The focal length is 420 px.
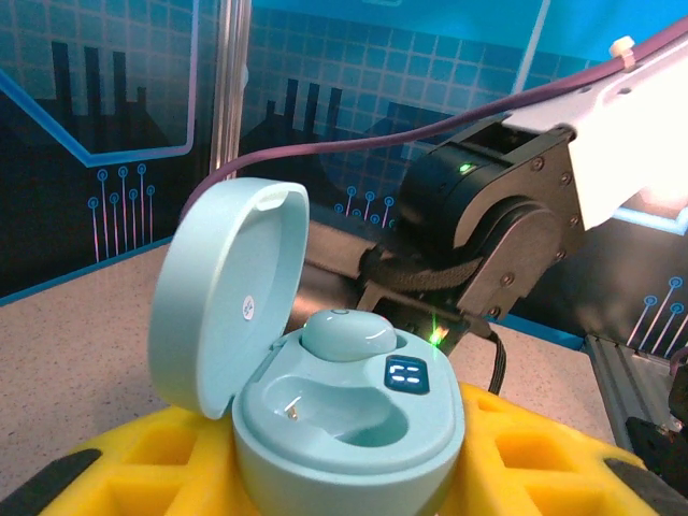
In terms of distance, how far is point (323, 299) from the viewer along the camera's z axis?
0.611 feet

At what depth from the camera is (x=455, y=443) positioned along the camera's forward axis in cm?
6.3

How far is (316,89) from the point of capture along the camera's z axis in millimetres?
744

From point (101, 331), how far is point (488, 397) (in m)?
0.512

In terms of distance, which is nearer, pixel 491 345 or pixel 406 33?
pixel 491 345

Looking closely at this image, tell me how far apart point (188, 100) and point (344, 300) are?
67.2cm

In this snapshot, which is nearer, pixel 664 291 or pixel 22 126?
pixel 22 126

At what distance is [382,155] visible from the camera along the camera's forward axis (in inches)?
29.00

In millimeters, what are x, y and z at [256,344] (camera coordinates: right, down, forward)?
(-18, 17, 84)

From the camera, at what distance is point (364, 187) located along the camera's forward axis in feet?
2.513

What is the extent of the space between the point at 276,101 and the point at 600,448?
800 mm

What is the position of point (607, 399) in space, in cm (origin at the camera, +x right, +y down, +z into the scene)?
(34.1, 18.3, 53.4)

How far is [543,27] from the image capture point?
599 millimetres

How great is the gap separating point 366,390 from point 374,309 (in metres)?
0.137

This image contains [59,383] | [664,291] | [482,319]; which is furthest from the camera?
[664,291]

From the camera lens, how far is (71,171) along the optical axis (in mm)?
568

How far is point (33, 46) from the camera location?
0.480 meters

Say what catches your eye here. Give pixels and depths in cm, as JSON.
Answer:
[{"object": "open mint-green pebble-shaped charging case", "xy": [344, 419], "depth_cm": 6.8}]
